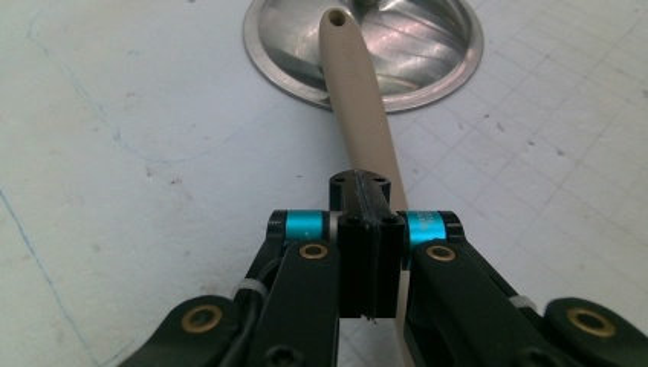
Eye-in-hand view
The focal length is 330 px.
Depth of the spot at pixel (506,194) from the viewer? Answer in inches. 5.9in.
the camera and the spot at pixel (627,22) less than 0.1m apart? No.
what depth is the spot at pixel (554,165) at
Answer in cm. 15.8cm.
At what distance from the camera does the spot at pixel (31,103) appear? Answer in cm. 17.4cm.
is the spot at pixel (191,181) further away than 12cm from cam Yes.
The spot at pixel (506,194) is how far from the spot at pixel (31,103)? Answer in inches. 9.6in.
